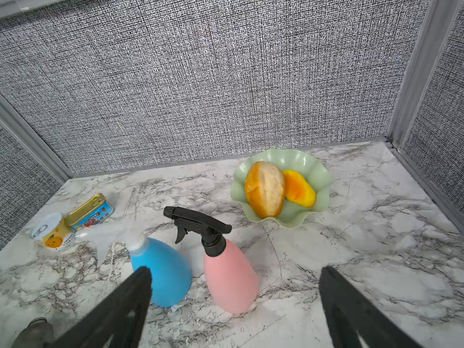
For the next grasp on the pink bottle seen at <231, 277>, shift left or shift right?
Answer:
The pink bottle seen at <231, 277>? left.
how far forward along the gripper's pointing direction is the pink bottle seen at <231, 277> relative to the finger tips
Answer:
0.129 meters more.
What's the spacing between the jaw tips and the blue bottle seen at <152, 254>?
Answer:
The fingertips are 0.267 meters from the blue bottle seen at <152, 254>.
How far in front of the end effector tip, along its axis, is the white nozzle?
Answer:
Looks like 0.154 meters.
Should the jaws be shifted right to match up with the white nozzle?
Answer:
No.
